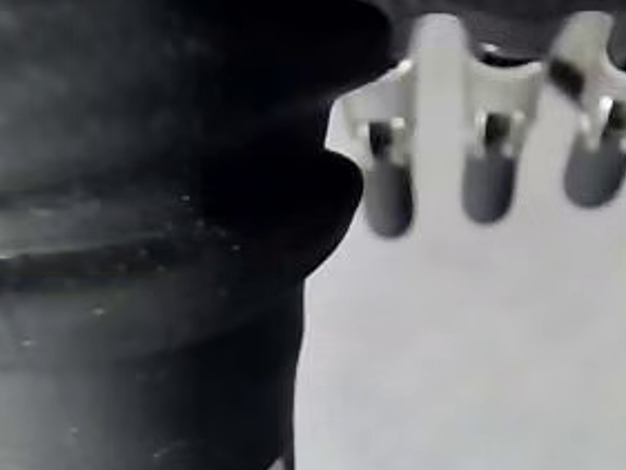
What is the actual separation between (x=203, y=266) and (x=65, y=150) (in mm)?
13

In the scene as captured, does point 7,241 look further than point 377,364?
No

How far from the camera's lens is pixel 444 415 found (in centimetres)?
48.8

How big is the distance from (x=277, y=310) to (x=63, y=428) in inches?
0.83

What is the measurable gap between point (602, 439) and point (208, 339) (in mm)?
505

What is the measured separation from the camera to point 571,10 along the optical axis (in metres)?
0.09

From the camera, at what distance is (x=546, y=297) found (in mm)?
564

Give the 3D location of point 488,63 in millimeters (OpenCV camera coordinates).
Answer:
(40, -39, 153)

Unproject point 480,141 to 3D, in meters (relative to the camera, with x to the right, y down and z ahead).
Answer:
(0.045, -0.025, 0.179)

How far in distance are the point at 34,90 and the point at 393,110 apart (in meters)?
0.10

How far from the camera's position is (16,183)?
54mm

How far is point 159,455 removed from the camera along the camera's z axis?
0.216 feet

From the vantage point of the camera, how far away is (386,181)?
0.16 metres

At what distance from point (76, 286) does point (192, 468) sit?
0.074 feet

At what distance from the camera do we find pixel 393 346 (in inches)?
20.47

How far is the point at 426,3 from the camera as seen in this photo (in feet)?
0.29

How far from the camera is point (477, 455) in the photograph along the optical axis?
470 millimetres

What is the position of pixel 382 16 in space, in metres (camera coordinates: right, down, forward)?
(0.007, -0.020, 0.065)

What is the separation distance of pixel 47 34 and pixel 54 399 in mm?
31

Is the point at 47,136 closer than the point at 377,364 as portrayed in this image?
Yes
